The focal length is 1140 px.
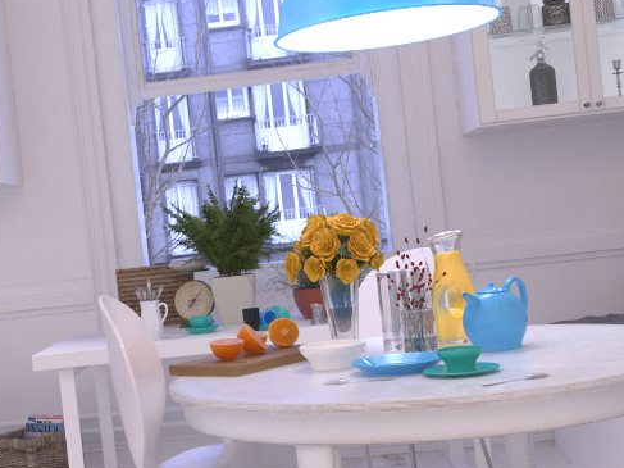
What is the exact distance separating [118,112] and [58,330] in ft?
3.09

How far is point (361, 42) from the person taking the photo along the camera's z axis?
3.18 meters

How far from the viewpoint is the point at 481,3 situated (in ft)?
8.92

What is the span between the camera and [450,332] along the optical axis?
8.88ft

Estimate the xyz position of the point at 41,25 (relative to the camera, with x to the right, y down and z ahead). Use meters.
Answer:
(-1.12, -0.87, 4.63)

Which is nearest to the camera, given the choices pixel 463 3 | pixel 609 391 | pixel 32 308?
pixel 609 391

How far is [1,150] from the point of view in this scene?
4316 mm

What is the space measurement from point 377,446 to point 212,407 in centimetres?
254

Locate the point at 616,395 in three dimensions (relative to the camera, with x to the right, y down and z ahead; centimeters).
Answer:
(53, 28, 207)

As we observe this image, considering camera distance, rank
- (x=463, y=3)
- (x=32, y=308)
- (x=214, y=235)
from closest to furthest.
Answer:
1. (x=463, y=3)
2. (x=214, y=235)
3. (x=32, y=308)

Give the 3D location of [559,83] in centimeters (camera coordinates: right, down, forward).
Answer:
(89, -54, 428)

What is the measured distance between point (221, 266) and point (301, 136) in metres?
3.96

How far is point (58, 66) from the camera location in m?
4.63

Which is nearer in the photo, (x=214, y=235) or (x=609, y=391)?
(x=609, y=391)

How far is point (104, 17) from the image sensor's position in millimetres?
4669

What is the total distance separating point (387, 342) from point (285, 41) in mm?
845

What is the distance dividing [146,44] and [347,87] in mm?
3359

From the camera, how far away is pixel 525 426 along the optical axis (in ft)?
6.58

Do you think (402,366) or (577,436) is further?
(577,436)

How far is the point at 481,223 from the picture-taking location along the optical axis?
4.67 meters

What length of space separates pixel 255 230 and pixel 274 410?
6.71ft

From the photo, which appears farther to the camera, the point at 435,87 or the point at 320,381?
the point at 435,87

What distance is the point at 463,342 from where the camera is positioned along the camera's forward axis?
2.72 metres
